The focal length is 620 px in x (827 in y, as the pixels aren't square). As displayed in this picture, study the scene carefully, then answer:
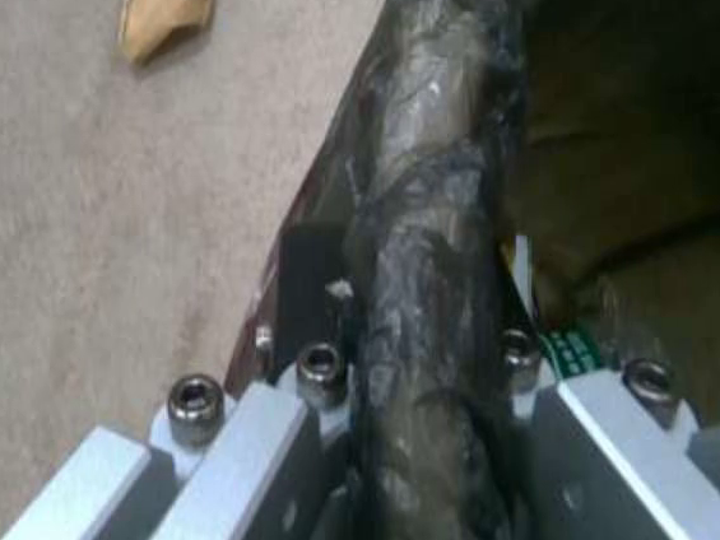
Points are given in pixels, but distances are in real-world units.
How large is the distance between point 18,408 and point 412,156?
442mm

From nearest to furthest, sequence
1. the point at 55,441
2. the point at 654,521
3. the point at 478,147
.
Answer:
the point at 654,521 → the point at 478,147 → the point at 55,441

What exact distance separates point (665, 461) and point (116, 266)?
1.547ft

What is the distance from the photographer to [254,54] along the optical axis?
0.59 meters

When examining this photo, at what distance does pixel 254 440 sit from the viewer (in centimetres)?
9.0

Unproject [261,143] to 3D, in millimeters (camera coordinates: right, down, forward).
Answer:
(-88, -85, 551)

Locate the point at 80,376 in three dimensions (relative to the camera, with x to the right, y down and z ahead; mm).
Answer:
(-213, 62, 462)

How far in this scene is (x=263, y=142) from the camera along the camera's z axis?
0.55 m

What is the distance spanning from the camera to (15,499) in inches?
16.85

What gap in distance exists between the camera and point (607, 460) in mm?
90

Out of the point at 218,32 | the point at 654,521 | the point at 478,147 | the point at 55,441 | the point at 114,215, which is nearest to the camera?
the point at 654,521

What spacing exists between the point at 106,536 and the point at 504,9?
0.10 m

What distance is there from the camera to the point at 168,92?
1.850 ft

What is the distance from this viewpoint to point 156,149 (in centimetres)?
53.7

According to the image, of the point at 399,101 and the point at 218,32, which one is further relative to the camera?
the point at 218,32

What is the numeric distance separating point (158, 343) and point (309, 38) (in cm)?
26.8

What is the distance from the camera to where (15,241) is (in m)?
0.50

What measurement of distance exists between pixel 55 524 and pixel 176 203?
18.13 inches

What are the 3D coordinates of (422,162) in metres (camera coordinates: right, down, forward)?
(0.011, -0.014, 0.110)

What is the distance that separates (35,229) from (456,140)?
0.49 metres

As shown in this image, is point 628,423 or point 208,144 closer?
point 628,423

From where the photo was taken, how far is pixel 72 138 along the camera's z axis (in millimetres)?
538
